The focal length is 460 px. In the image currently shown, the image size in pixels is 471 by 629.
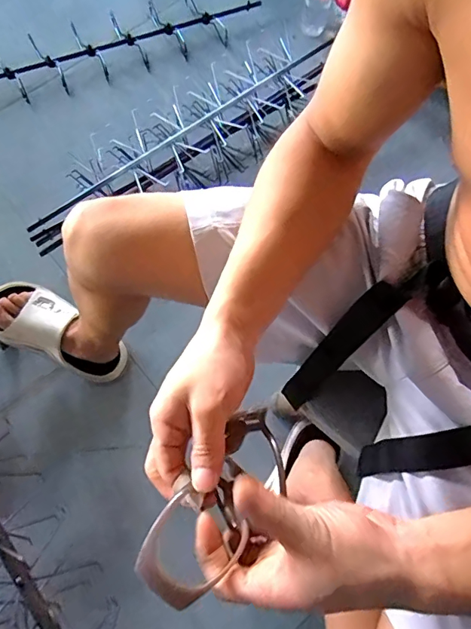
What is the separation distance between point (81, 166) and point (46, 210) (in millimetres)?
107

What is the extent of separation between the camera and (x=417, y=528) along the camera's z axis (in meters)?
0.302

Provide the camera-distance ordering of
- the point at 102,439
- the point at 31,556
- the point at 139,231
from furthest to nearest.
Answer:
the point at 102,439, the point at 31,556, the point at 139,231

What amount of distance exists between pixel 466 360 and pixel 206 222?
0.864ft

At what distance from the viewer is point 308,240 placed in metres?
0.386

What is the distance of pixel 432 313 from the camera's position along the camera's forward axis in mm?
437

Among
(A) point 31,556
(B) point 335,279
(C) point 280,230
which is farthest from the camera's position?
(A) point 31,556

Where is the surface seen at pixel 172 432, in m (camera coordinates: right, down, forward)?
(-0.045, 0.082, 0.324)

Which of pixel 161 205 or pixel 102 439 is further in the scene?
pixel 102 439

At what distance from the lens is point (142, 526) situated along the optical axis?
77.8cm

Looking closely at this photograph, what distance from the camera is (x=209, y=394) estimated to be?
0.313 meters

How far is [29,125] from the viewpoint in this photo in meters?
0.928

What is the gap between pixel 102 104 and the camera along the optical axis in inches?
37.08

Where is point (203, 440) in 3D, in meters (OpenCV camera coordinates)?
(-0.022, 0.085, 0.315)

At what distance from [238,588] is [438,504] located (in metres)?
0.228

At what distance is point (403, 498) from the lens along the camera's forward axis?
45.5 centimetres

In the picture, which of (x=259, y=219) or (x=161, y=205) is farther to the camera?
(x=161, y=205)

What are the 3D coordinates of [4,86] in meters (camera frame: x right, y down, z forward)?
(-0.493, -0.486, 0.923)

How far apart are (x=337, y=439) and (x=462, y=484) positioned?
16.9cm

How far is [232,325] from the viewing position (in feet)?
1.108

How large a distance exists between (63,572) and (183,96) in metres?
0.845

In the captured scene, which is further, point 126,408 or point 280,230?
point 126,408

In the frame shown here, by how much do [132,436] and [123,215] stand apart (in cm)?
51.7
